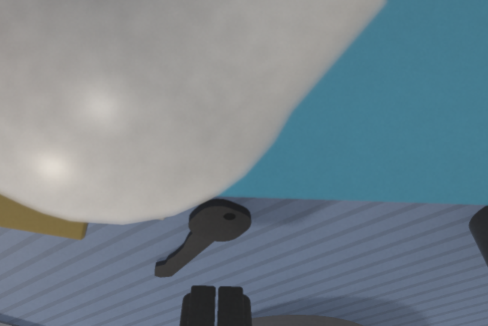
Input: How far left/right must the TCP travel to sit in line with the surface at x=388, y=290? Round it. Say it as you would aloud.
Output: Right seven centimetres.
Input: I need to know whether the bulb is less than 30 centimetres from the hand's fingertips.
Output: Yes.
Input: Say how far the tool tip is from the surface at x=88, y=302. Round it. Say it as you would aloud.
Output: Eight centimetres.
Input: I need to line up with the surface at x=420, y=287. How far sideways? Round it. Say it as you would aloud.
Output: Right nine centimetres.
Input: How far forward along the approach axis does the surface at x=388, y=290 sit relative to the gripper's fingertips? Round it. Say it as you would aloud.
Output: Four centimetres.
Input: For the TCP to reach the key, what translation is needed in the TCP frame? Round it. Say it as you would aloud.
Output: Left zero centimetres, up two centimetres, forward one centimetre.
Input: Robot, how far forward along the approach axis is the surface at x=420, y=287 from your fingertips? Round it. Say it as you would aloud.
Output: Four centimetres.
